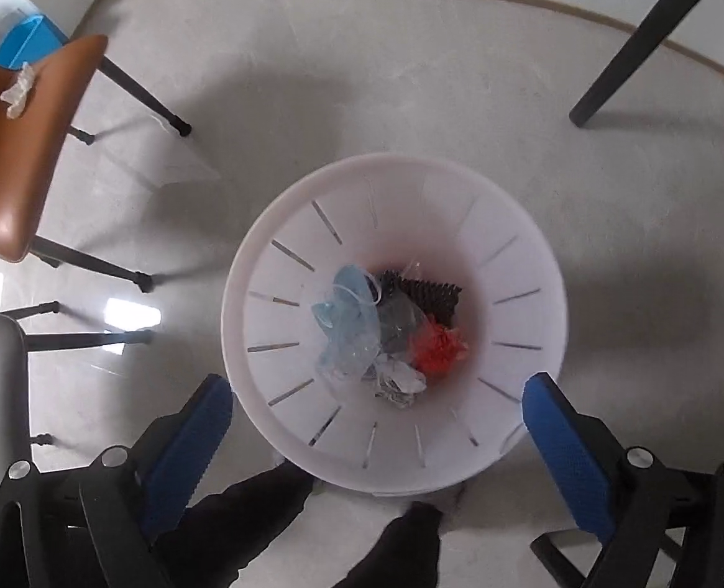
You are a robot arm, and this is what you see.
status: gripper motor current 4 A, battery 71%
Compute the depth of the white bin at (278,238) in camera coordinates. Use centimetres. 35.2 cm
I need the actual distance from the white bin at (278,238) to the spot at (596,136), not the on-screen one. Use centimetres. 90.1 cm
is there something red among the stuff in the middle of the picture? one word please yes
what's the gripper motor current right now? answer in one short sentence the gripper motor current is 4 A.
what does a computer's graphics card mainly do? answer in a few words renders images for the display
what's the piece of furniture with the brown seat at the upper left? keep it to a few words a chair
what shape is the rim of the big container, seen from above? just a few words round, like a circle
